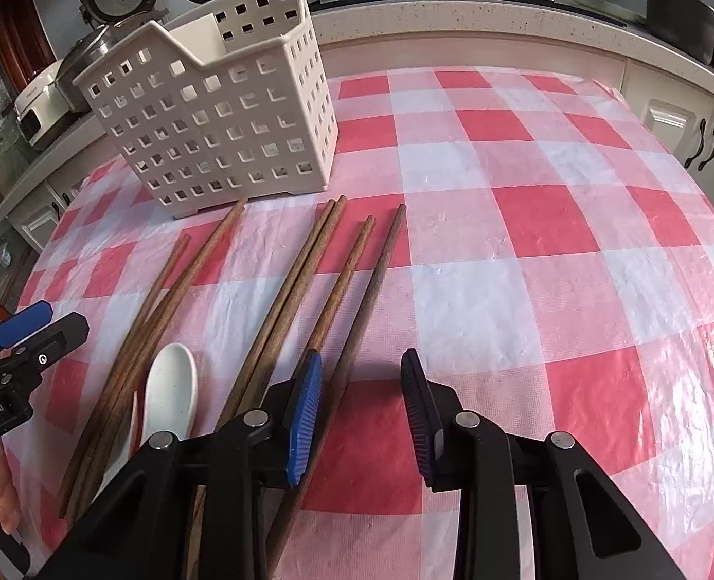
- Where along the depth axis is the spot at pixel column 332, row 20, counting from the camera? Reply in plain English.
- 26.0cm.
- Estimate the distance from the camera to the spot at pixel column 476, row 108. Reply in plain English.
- Maybe 24.5cm.
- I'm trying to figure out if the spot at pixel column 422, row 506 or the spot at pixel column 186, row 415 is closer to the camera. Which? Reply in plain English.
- The nearer one is the spot at pixel column 422, row 506.
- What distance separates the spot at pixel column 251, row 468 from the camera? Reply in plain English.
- Around 6.4cm.
